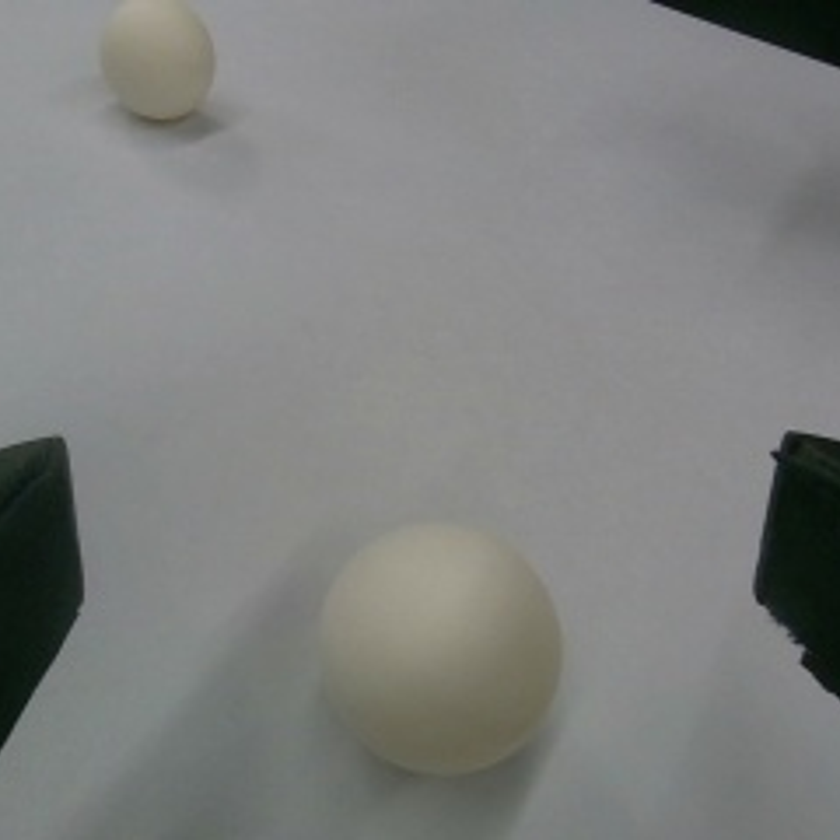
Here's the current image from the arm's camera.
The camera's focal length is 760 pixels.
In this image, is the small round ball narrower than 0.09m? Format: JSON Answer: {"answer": true}
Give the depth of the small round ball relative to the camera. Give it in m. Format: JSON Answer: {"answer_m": 0.110}
